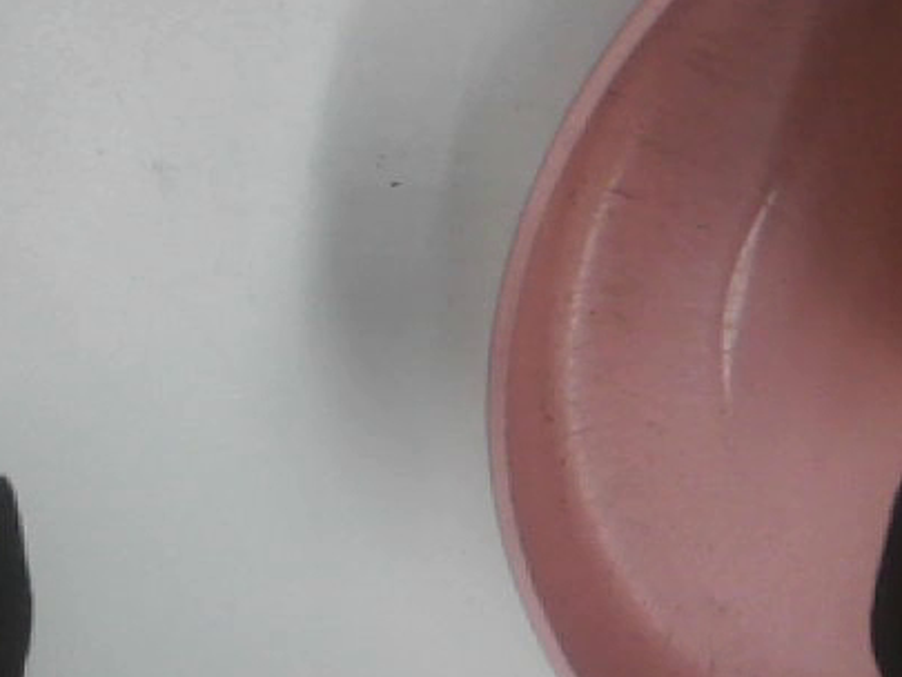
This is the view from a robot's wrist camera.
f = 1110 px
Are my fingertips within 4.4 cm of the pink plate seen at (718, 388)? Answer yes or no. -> no
